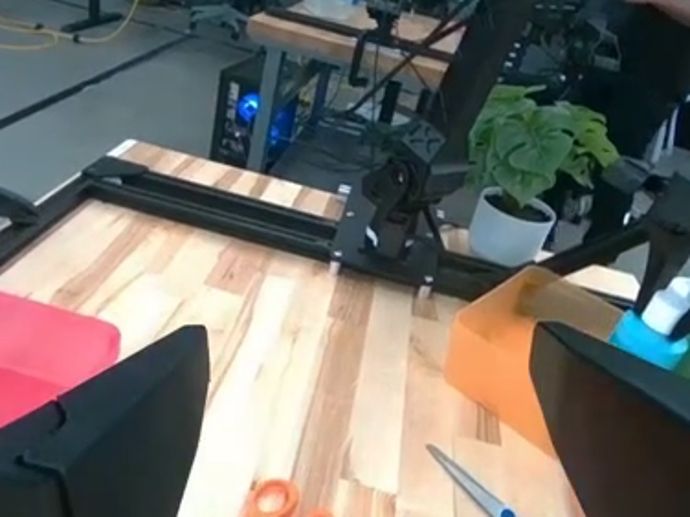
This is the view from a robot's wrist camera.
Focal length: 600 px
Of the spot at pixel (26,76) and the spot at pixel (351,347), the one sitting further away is the spot at pixel (26,76).
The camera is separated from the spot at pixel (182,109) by 3.3 meters.
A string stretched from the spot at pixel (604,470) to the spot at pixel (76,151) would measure 2.9 meters.
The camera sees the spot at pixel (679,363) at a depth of 0.5 meters.
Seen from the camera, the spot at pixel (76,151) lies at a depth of 2.6 meters.
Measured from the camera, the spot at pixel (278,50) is 1.9 meters away.
